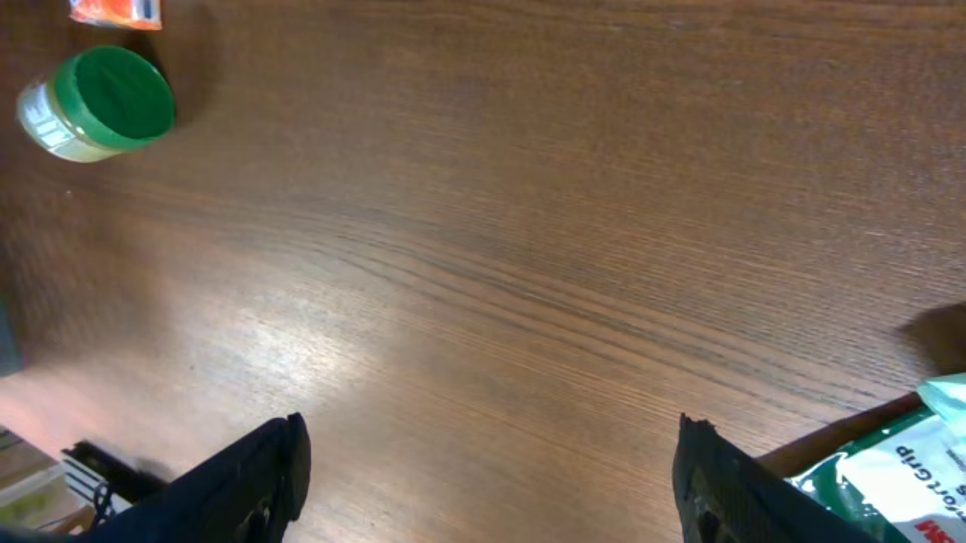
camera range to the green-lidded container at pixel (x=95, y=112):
12.9 inches.
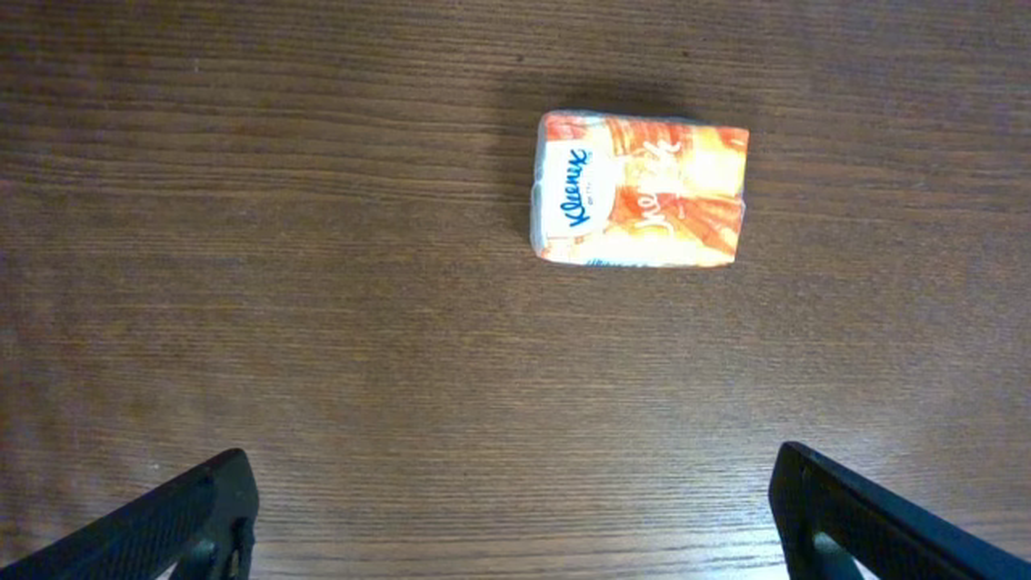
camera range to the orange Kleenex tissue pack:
7.4 inches.
